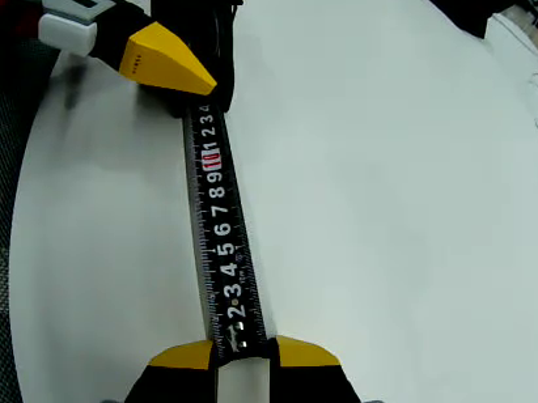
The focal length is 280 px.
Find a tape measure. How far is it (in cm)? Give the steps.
Pixel: (221, 245)
Opposite edges: (194, 237), (244, 228)
Size in the image = √((244 − 194)² + (237 − 228)²) = 51 px
True size ≈ 2.3 cm
Depth = focal length × true size / size in the image = 280 × 2.3 / 51 = 12.6 cm
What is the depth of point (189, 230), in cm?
14.4
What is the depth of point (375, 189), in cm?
15.7
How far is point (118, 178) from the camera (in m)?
0.154
